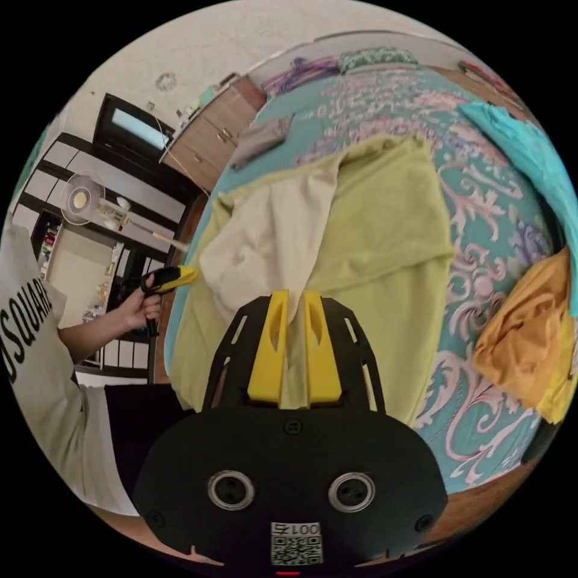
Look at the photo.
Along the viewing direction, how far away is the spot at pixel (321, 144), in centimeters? 31.1
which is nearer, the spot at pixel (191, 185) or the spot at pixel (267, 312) spot at pixel (267, 312)
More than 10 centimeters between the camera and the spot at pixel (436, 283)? Yes
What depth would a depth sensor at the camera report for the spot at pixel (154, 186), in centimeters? 168.7
